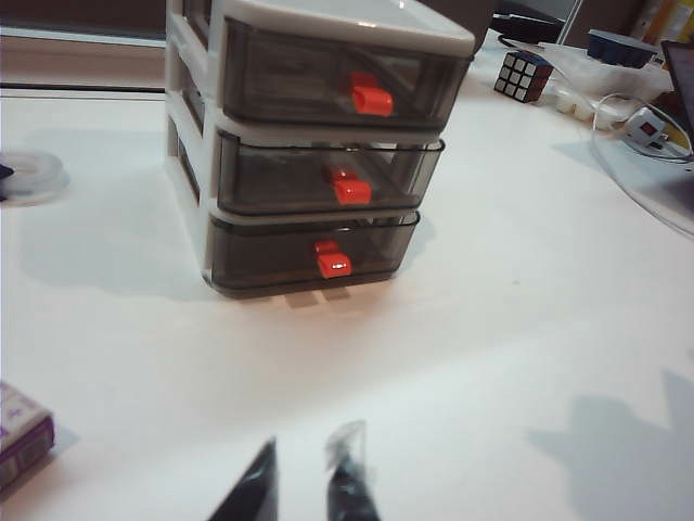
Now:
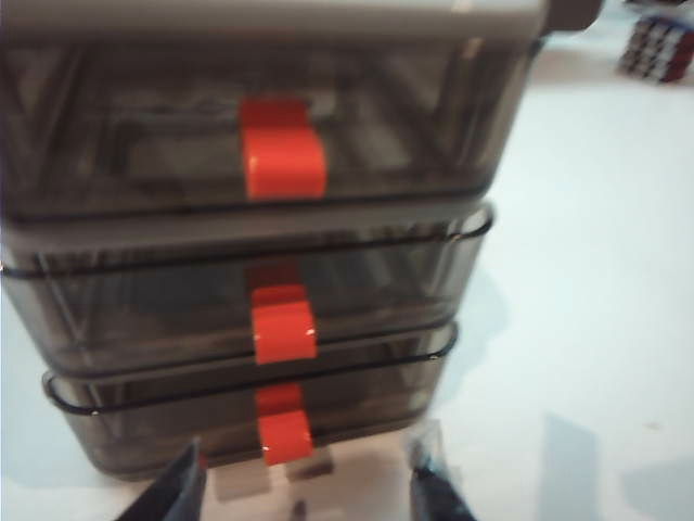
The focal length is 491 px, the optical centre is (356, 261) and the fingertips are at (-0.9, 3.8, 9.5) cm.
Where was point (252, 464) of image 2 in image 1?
[303, 293]
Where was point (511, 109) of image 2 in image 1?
[455, 91]
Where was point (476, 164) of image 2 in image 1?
[438, 116]
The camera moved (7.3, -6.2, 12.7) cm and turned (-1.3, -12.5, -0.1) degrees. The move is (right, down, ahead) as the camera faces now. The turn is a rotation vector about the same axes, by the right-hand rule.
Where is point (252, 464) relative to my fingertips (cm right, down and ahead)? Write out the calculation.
In image 1: (303, 293)
Lens distortion: small
With the camera's turn undone = (303, 293) rotated by (1.3, 12.5, 0.1) degrees = (411, 282)
Shift in y = 282 - 464 = -182 px
Pixels from centre = 282 - 261 = 21 px
Depth = (focal length * move down - pixels from centre * move ahead) / shift = (491 * (-6.2) - 21 * 12.7) / (-182) = (-3044.2 - 266.7) / (-182) = -3310.9 / (-182) = 18.2 cm
Right of the camera = (x - centre x) * depth / focal length = (252 - 356) * 18.2 / 491 = -3.9 cm
Down from the camera = (y - centre y) * depth / focal length = (464 - 261) * 18.2 / 491 = 7.5 cm
From the fingertips = (right, down, depth) - fingertips = (-3.9, 7.5, 18.2) - (-0.9, 3.8, 9.5) = (-3.0, 3.7, 8.7) cm
Between the fingers? no
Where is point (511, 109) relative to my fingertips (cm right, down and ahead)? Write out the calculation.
In image 1: (455, 91)
Lens distortion: small
With the camera's turn undone = (455, 91) rotated by (1.3, 12.5, 0.1) degrees = (575, 66)
Shift in x = 575 - 511 = 64 px
Pixels from centre = 575 - 356 = 219 px
Depth = (focal length * move right - pixels from centre * move ahead) / shift = (491 * 7.3 - 219 * 12.7) / 64 = (3584.3 - 2781.3) / 64 = 803 / 64 = 12.5 cm
Right of the camera = (x - centre x) * depth / focal length = (511 - 356) * 12.5 / 491 = 3.9 cm
Down from the camera = (y - centre y) * depth / focal length = (109 - 261) * 12.5 / 491 = -3.9 cm
From the fingertips = (right, down, depth) - fingertips = (3.9, -3.9, 12.5) - (-0.9, 3.8, 9.5) = (4.8, -7.7, 3.0) cm
Between the fingers? no
